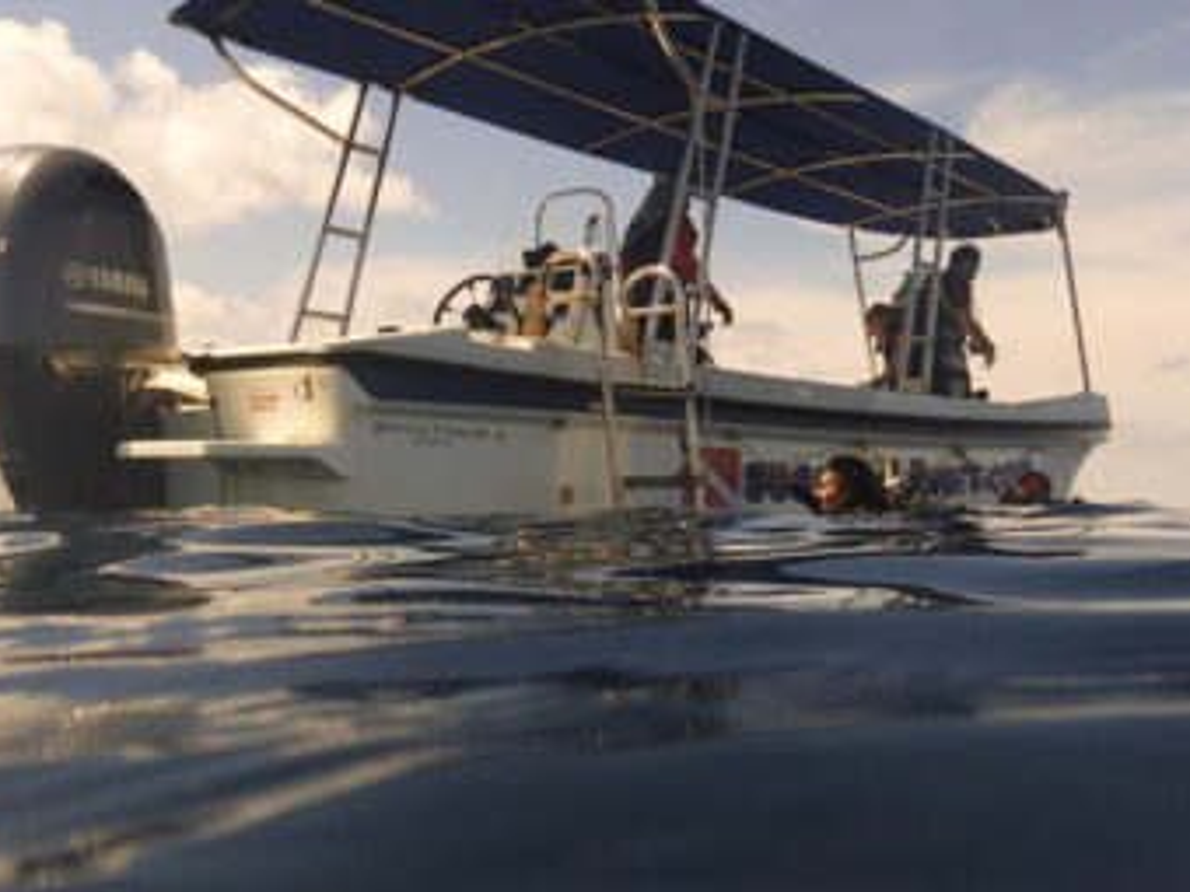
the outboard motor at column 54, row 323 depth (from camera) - 4.06 m
